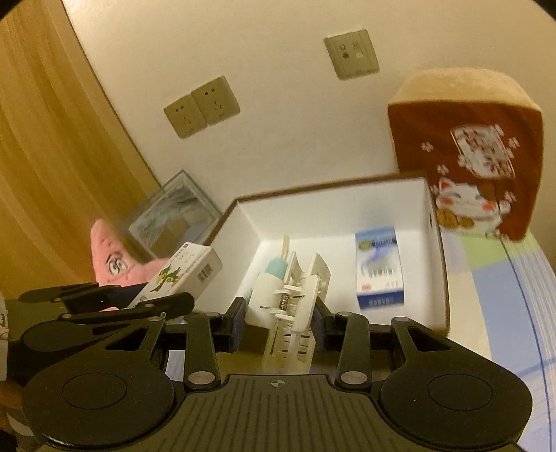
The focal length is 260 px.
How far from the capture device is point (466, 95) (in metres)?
0.22

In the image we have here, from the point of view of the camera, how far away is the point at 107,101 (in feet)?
1.61

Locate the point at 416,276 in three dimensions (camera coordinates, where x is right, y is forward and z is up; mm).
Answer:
(205, 342, -53)

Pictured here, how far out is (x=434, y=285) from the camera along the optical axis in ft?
0.96

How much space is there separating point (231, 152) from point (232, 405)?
57.8cm

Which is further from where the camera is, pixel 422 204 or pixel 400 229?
pixel 400 229

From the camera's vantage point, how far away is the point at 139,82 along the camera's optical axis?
465mm

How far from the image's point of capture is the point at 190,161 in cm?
59.8

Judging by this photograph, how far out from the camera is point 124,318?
0.13 metres

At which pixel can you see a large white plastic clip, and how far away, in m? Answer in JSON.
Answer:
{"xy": [292, 306], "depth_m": 0.135}

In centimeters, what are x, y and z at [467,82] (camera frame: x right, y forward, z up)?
(26.7, 24.0, 22.2)

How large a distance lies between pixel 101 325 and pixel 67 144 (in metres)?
0.51

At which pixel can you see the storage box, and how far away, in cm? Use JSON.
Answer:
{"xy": [334, 205], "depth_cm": 42.1}

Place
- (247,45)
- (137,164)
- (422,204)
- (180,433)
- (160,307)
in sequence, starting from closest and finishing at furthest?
(180,433), (160,307), (422,204), (247,45), (137,164)

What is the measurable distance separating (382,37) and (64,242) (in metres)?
0.71

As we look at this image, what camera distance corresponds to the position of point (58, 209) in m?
0.37

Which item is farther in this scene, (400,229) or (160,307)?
(400,229)

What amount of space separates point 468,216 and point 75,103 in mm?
811

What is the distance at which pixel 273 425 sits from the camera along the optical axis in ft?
0.14
